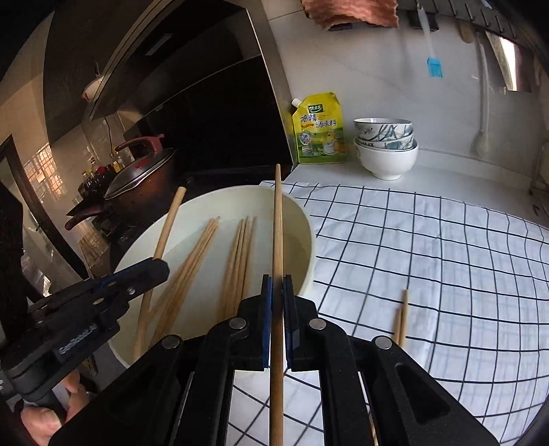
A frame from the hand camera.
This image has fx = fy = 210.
| the spot at pixel [219, 318]-the spot at pixel [431, 214] closer to camera | the spot at pixel [219, 318] |
| the white black-checked cloth @ [446, 261] depth | 8 in |
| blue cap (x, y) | blue cap not found |
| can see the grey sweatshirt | no |
